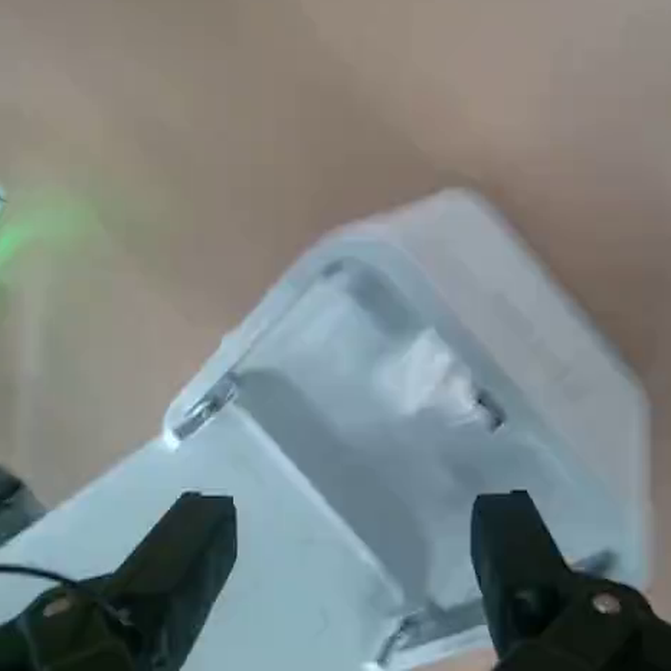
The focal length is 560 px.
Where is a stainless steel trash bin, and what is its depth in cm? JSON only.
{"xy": [547, 354], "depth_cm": 20.3}
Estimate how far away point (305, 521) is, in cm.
24.8
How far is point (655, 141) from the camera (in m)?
0.230
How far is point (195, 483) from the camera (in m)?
0.234
